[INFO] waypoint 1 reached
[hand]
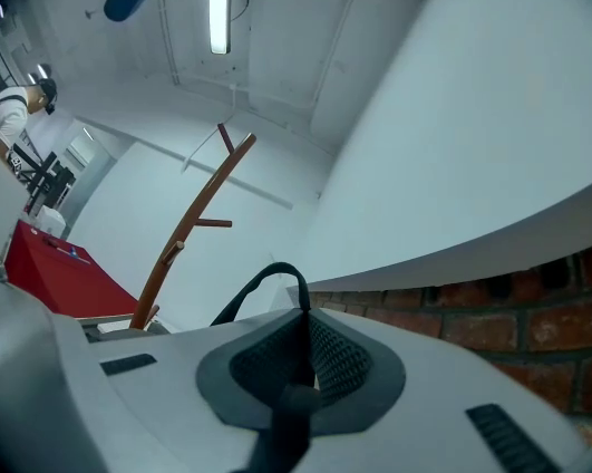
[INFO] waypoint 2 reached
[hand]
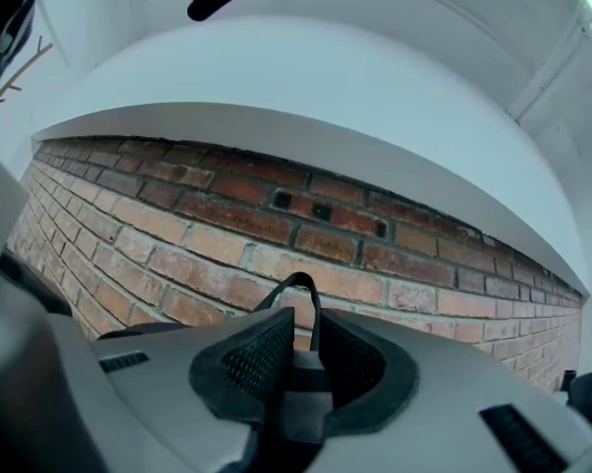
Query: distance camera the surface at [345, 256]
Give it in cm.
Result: 28.5 cm
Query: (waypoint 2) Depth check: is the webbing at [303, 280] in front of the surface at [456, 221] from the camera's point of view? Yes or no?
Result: yes
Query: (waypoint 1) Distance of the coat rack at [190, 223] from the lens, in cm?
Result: 34.7 cm
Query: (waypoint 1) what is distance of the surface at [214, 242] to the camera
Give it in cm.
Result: 136.4 cm
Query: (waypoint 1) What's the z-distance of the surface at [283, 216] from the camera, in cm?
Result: 151.4 cm
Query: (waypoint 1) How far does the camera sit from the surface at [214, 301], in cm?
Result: 122.4 cm
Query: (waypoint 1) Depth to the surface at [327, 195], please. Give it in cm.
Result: 107.6 cm
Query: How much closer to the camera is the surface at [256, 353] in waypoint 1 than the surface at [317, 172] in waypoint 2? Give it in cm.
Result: 27.1 cm
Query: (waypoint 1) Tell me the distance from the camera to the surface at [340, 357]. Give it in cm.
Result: 7.2 cm
